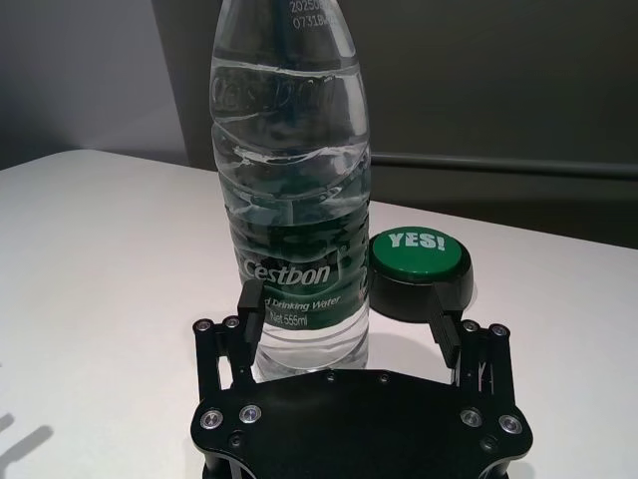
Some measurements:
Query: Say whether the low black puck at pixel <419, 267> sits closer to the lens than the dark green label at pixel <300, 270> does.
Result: No.
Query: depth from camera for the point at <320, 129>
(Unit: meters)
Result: 0.132 m.
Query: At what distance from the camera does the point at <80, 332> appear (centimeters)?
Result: 28.4 cm.
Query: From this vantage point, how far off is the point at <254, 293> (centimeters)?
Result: 15.9 cm.
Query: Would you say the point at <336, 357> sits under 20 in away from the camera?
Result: Yes.
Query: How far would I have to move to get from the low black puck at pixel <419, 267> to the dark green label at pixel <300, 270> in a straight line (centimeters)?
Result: 13.2 cm.
